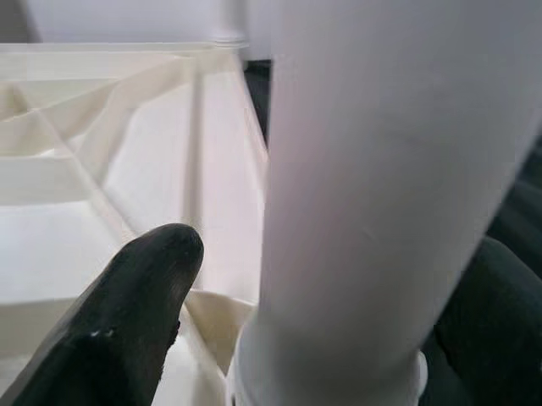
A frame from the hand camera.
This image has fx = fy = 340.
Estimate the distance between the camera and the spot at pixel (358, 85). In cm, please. Roughly 4.8 cm from the viewpoint.
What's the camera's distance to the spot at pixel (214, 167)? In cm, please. That's 24.3 cm.
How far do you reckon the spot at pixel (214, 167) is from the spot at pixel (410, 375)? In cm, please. Around 19.4 cm, point to point.
